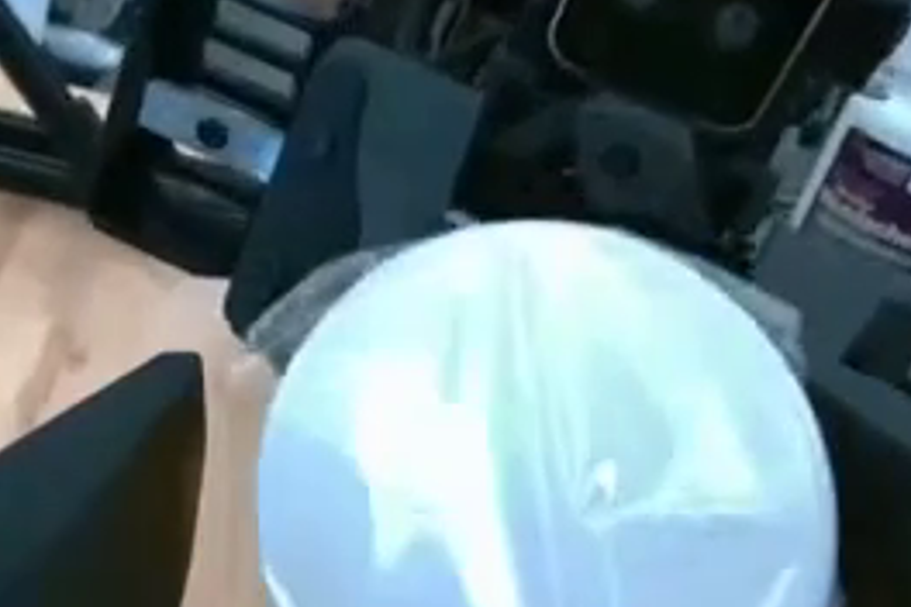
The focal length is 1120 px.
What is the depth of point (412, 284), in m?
0.092
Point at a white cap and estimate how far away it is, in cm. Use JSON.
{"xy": [543, 508], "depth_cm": 8.3}
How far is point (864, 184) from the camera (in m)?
0.399
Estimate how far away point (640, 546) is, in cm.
8.2
